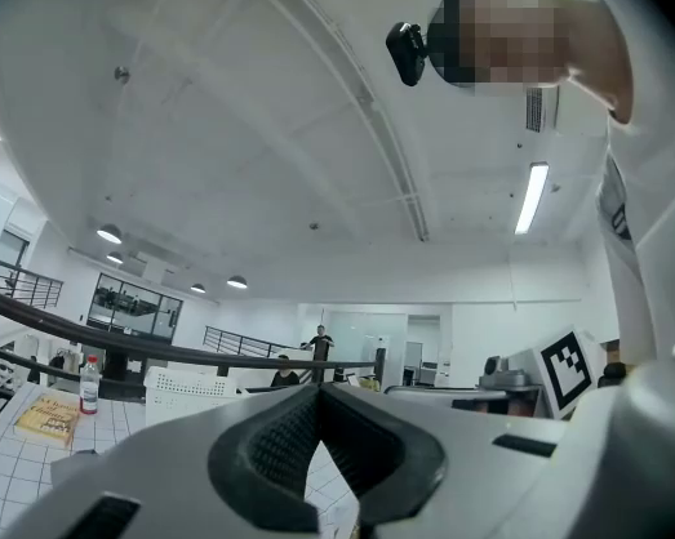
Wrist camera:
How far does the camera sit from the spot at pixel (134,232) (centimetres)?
391.7cm
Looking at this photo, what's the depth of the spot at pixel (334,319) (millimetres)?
5878mm
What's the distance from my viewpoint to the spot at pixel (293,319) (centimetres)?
502.5cm
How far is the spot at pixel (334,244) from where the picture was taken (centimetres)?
470.5cm
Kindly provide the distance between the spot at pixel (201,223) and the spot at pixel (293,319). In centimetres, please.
344.4cm
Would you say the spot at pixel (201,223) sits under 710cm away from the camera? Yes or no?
yes
